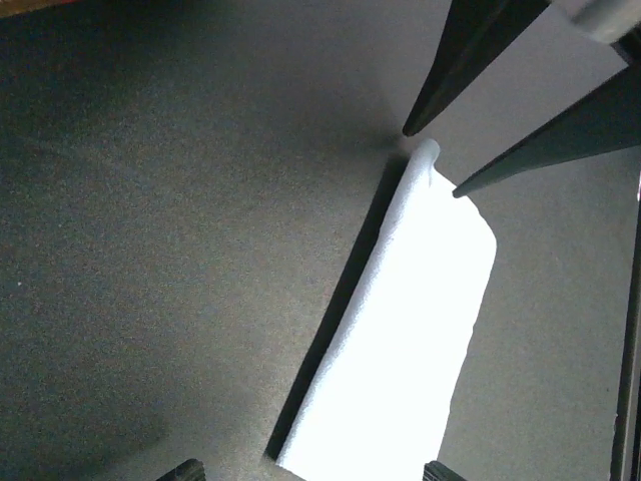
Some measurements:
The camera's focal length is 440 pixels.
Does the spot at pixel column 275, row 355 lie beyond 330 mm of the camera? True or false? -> false
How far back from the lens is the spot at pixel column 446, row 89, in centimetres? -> 15 cm
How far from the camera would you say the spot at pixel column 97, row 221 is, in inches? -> 5 in
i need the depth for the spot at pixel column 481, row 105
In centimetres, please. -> 23 cm
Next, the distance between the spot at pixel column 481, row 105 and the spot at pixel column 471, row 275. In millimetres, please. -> 95 mm
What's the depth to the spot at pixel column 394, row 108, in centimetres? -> 20 cm
